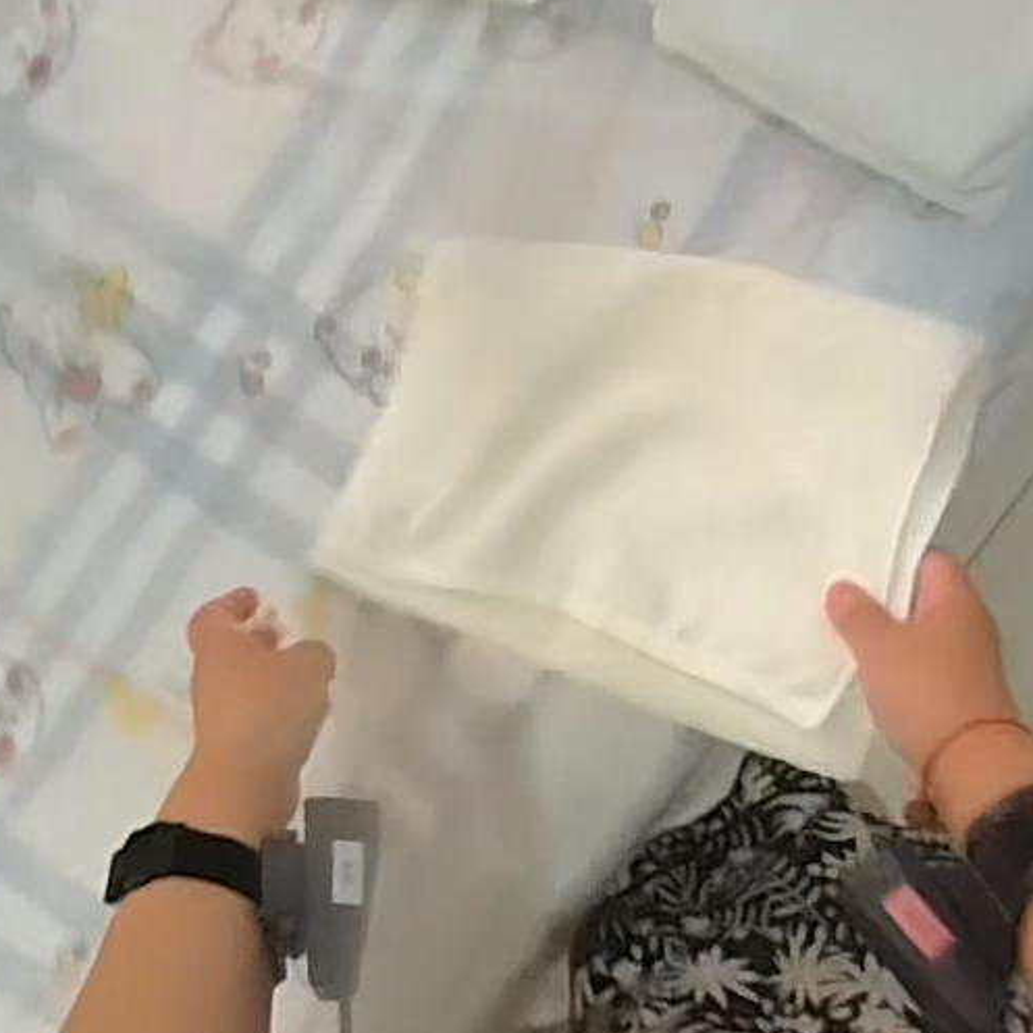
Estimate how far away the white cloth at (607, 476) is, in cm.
64.0
